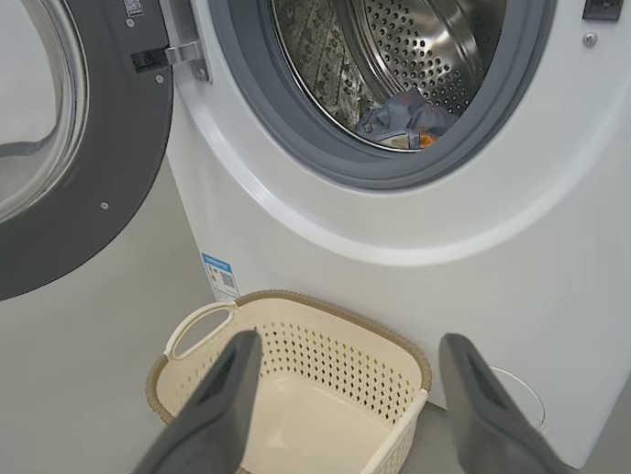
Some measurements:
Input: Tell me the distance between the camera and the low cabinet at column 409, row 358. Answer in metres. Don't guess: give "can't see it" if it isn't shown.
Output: can't see it
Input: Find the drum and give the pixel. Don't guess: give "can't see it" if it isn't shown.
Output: column 410, row 34
